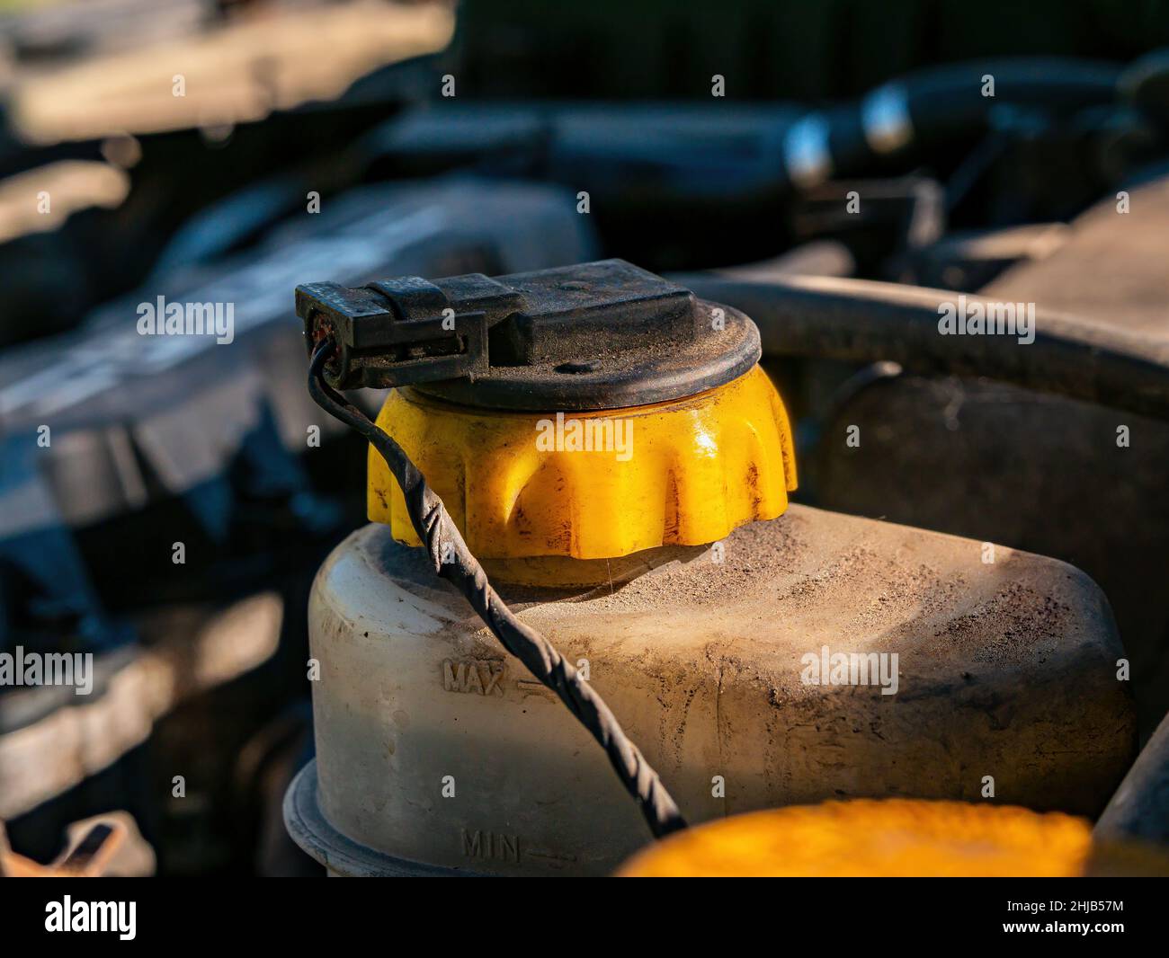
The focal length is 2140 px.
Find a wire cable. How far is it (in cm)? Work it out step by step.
Position in the image: (498, 612)
Opposite edges: (312, 357), (677, 829)
Size in pixels = sqrt((677 - 312)**2 + (829 - 357)**2) = 597 px
Real size ~ 8.3 cm
Distance = focal length * real size / size in pixels = 2140 * 8.3 / 597 = 29.8 cm
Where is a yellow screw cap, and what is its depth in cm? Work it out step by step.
Position in the image: (593, 471)
Opposite edges: (369, 485), (793, 464)
Size in pixels = sqrt((793 - 369)**2 + (485 - 464)**2) = 425 px
Real size ~ 6.4 cm
Distance = focal length * real size / size in pixels = 2140 * 6.4 / 425 = 32.2 cm
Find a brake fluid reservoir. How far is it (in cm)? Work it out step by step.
Position in the image: (654, 599)
Opposite edges: (361, 529), (1133, 728)
Size in pixels = sqrt((1133 - 361)**2 + (728 - 529)**2) = 797 px
Real size ~ 12.0 cm
Distance = focal length * real size / size in pixels = 2140 * 12.0 / 797 = 32.2 cm
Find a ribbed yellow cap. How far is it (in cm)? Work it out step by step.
Position in the image: (876, 841)
Opposite edges: (619, 874), (1161, 864)
Size in pixels = sqrt((1161 - 619)**2 + (874 - 864)**2) = 542 px
Real size ~ 7.0 cm
Distance = focal length * real size / size in pixels = 2140 * 7.0 / 542 = 27.6 cm
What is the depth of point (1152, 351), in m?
0.410
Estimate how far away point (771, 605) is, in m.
0.326
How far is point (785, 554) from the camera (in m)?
0.342
